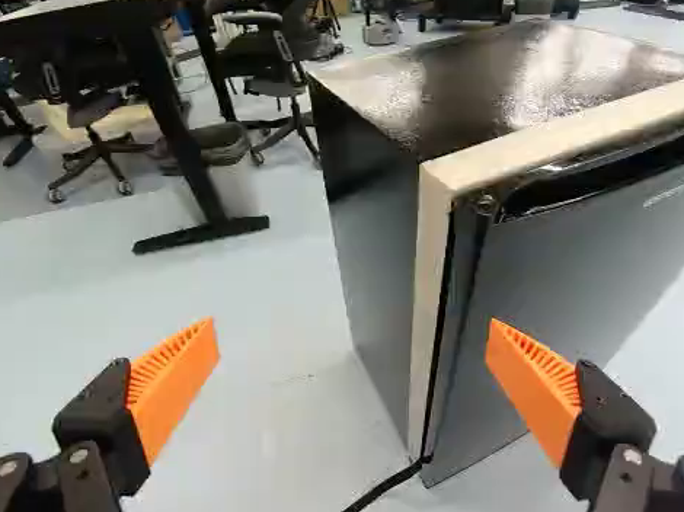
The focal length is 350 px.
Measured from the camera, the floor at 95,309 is 129.8 cm away.
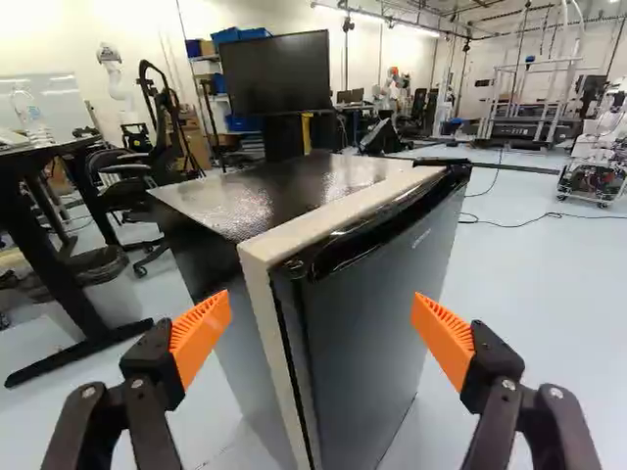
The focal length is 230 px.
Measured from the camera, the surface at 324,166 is 50.0 cm away.
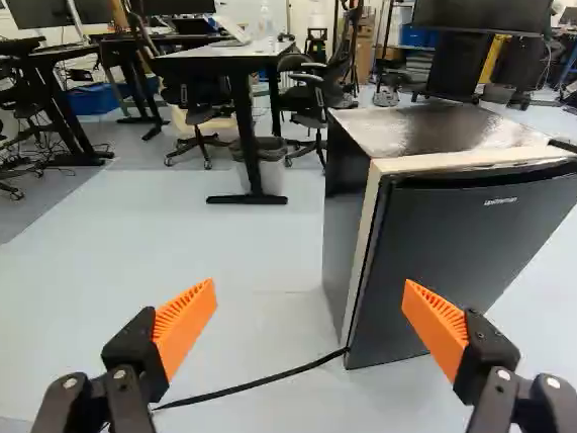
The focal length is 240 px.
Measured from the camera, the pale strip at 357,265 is 58.6 cm away.
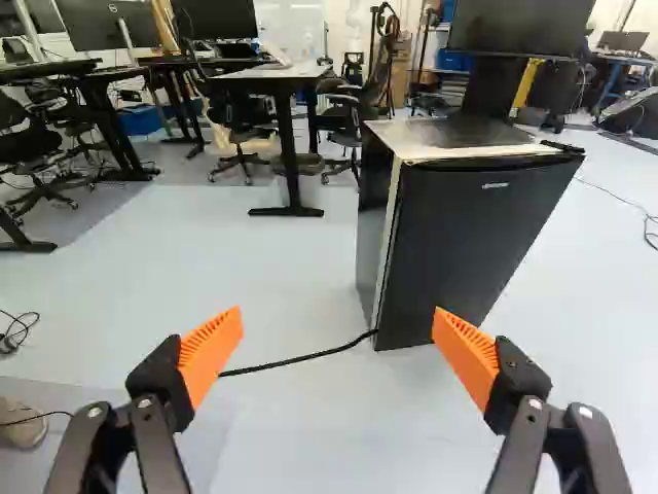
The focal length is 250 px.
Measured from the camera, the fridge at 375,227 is 82.0 cm away.
